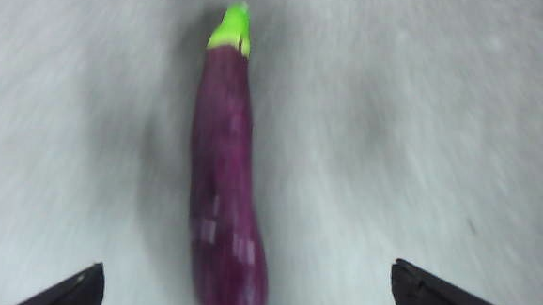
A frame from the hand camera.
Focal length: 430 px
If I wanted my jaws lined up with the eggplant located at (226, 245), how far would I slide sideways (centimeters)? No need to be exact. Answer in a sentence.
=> Laterally, the eggplant lies away from the gripper tips by 1 cm left.
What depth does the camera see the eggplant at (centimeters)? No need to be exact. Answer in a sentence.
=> The distance from the camera to the eggplant is 21 cm.
